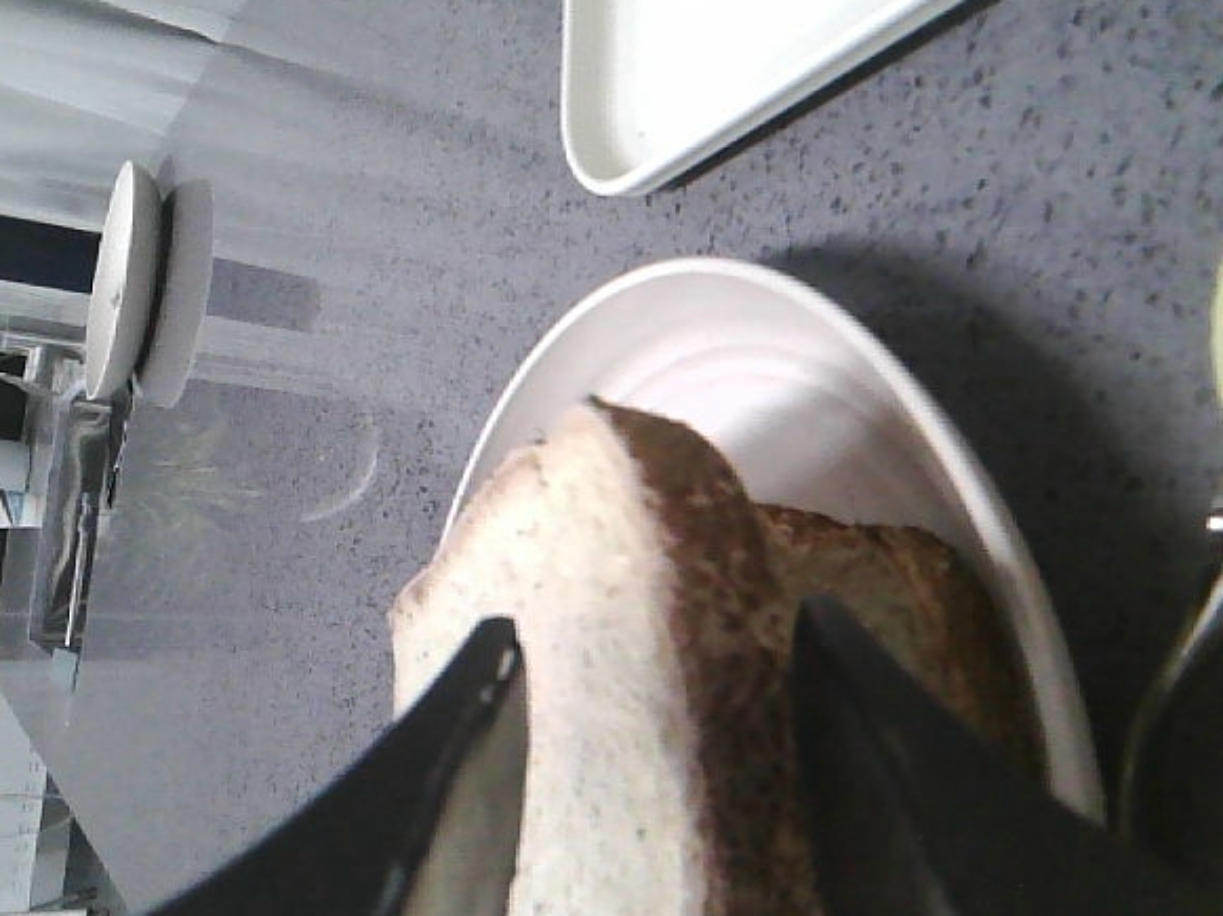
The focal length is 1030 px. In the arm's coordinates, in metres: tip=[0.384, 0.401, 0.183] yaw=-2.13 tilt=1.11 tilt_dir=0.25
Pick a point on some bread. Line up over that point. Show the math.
Bread: at (649, 586)
Going straight down, the gripper lands at: (764, 689)
Gap right in the image: about -0.016 m
Gap up in the image: about 0.014 m
Image right, in the arm's axes = (cos(yaw), sin(yaw)) = (cos(-2.13), sin(-2.13)) = (-0.531, -0.848)
Image up, in the arm's axes = (-sin(yaw), cos(yaw)) = (0.848, -0.531)
Move = gap right * image right + gap up * image up = -0.016 * (-0.531, -0.848) + 0.014 * (0.848, -0.531) = (0.020, 0.006) m
Target = tip + move = (0.384, 0.401) + (0.020, 0.006) = (0.404, 0.407) m
Length of the move = sqrt(0.020^2 + 0.006^2) = 0.021 m
Already lined up (within 0.02 m)? 0.021 >= 0.02, so no
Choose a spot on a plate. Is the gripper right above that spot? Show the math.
Plate: at (729, 348)
Going straight down, the gripper lands at: (764, 689)
Gap right in the image: about -0.049 m
Gap up in the image: about 0.066 m
Image right, in the arm's axes = (cos(yaw), sin(yaw)) = (cos(-2.13), sin(-2.13)) = (-0.531, -0.848)
Image up, in the arm's axes = (-sin(yaw), cos(yaw)) = (0.848, -0.531)
Move = gap right * image right + gap up * image up = -0.049 * (-0.531, -0.848) + 0.066 * (0.848, -0.531) = (0.082, 0.007) m
Target = tip + move = (0.384, 0.401) + (0.082, 0.007) = (0.466, 0.408) m
Length of the move = sqrt(0.082^2 + 0.007^2) = 0.082 m
Lined up (within 0.02 m)? 0.082 >= 0.02, so no
